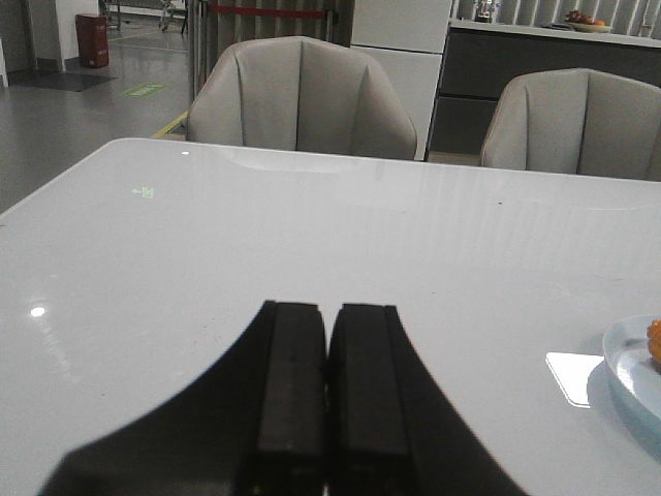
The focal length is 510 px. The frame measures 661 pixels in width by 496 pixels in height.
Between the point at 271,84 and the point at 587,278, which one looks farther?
the point at 271,84

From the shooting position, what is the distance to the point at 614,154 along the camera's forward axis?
106.1cm

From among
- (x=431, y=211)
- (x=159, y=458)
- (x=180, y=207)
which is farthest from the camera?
(x=431, y=211)

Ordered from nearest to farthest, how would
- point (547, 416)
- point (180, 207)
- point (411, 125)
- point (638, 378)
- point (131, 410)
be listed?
point (131, 410), point (547, 416), point (638, 378), point (180, 207), point (411, 125)

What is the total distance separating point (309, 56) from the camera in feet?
3.770

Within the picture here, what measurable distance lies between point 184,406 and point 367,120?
1070 millimetres

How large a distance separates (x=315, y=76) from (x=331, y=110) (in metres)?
0.083

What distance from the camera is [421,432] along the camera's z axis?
0.075 meters

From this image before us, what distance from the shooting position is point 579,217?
0.717 m

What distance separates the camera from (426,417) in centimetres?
7.8

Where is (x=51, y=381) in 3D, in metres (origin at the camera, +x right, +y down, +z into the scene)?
(-0.190, 0.106, 0.346)

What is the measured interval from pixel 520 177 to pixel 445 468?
2.823 ft

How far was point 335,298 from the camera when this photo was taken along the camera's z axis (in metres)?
0.471

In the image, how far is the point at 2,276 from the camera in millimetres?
458

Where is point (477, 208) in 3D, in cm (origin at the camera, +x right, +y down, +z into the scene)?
(20.6, -2.4, 71.6)

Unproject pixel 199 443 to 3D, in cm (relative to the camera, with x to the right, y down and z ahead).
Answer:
(-1.8, 2.9, 6.8)

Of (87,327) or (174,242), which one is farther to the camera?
(174,242)

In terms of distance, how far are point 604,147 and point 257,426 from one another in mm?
1168

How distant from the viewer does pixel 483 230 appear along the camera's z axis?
0.642 m

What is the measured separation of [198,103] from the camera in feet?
3.400

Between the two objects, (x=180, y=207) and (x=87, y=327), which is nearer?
(x=87, y=327)

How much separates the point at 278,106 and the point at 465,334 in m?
0.819
